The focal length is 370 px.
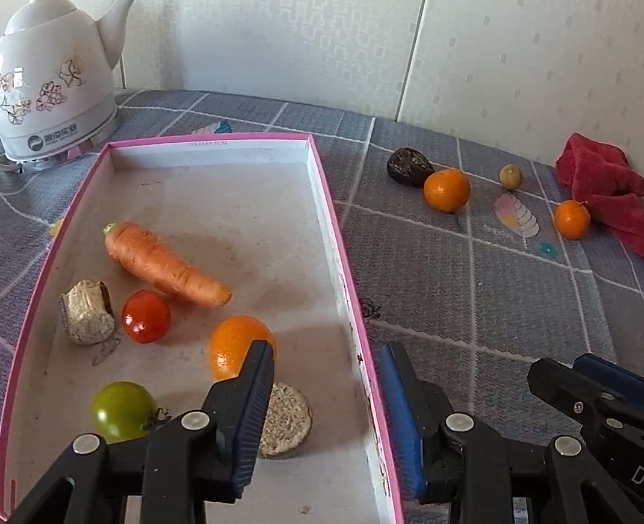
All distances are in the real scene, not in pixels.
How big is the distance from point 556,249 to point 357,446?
0.840 feet

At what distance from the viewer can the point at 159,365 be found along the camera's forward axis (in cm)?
18.4

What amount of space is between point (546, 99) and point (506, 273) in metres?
0.254

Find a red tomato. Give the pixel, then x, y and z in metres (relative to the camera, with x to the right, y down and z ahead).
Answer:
[146, 317], at (-0.093, 0.029, 0.179)

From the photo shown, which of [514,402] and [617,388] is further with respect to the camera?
[514,402]

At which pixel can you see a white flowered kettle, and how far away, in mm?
(46, 87), 243 mm

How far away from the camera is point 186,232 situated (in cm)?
25.3

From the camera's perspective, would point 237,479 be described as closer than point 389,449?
Yes

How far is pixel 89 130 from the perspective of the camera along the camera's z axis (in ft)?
1.020

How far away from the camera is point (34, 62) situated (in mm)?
226

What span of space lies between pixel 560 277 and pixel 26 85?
51.0 cm

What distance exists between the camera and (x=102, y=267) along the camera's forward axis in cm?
22.2

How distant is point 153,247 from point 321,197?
122mm

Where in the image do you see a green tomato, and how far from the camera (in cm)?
(124,409), 13.7 cm

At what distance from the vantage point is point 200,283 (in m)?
0.198

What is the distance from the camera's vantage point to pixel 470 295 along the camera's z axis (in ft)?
0.803

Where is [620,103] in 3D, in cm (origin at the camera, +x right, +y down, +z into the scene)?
(37.4, -19.6, 31.9)

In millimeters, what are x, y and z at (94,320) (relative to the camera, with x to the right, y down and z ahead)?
(-123, 32, 172)

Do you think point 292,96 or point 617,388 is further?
point 292,96

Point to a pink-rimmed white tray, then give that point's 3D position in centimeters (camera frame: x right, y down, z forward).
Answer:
[268, 224], at (-3.9, -2.7, 26.7)

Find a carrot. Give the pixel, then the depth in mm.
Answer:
(166, 264), 203 mm

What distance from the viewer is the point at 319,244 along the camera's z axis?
259 millimetres
